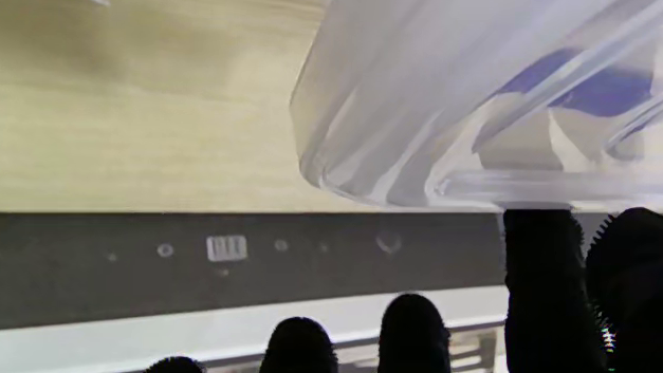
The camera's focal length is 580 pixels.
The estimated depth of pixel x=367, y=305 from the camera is 449 mm.
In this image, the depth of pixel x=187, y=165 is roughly 316 mm.
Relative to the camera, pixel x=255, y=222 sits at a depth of 441 mm.
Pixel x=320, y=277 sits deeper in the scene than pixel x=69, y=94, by 215 mm.
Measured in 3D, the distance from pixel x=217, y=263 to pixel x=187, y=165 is 125 mm.
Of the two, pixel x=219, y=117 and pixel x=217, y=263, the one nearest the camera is pixel x=219, y=117.
